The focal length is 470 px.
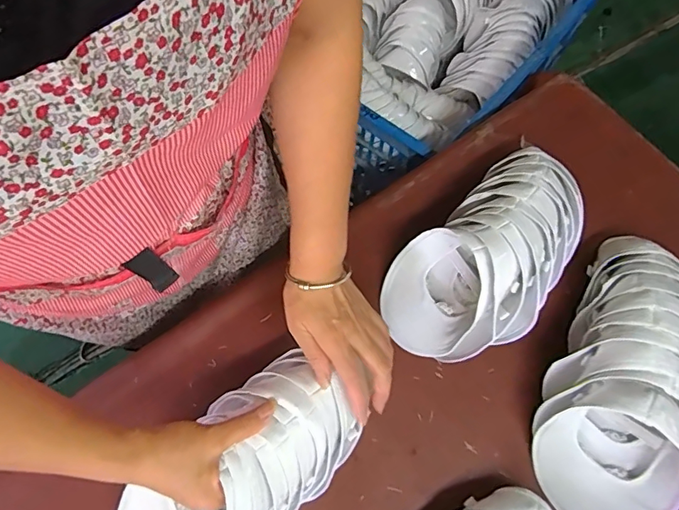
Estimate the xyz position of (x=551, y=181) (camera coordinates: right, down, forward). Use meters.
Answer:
(0.245, -0.086, 0.566)

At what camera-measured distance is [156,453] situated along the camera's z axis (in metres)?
0.405

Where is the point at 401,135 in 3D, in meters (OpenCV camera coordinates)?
(0.096, -0.187, 0.748)

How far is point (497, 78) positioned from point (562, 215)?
45.5cm

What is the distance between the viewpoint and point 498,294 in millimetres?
503

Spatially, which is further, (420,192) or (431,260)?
(420,192)

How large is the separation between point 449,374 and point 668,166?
431 mm

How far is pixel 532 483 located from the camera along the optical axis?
54.2 cm

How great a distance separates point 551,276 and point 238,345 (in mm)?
368

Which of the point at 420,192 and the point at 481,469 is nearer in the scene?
the point at 481,469

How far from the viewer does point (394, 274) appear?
1.941ft

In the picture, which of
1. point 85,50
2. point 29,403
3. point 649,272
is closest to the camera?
point 85,50

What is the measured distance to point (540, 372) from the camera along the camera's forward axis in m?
0.576

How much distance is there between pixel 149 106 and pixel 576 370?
0.511m

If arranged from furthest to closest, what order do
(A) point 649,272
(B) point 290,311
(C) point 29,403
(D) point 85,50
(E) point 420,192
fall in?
(E) point 420,192 > (A) point 649,272 > (B) point 290,311 > (C) point 29,403 > (D) point 85,50

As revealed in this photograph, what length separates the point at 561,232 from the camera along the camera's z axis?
21.54 inches

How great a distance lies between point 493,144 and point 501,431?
386 millimetres

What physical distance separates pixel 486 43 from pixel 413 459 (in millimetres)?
778

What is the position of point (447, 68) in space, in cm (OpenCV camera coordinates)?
(22.1, -38.6, 98.8)

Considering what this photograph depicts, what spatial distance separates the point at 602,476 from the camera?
51.4 cm

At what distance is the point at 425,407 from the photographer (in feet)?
1.864

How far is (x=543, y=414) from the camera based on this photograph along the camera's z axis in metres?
0.539

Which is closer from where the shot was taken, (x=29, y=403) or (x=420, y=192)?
(x=29, y=403)
